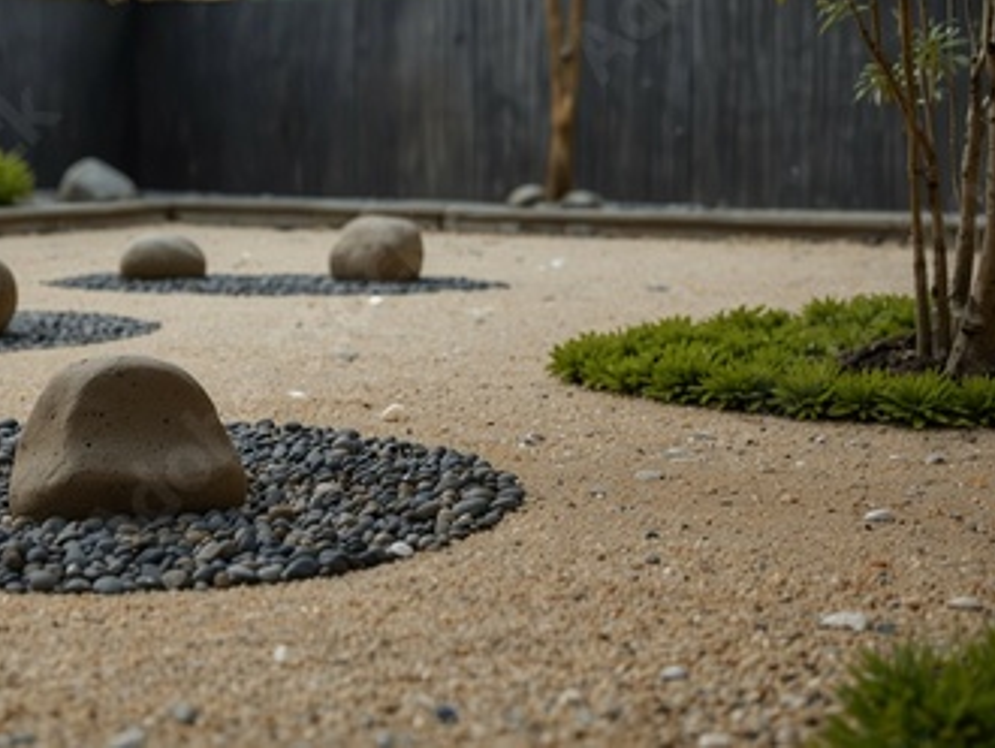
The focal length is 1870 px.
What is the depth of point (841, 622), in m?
3.58
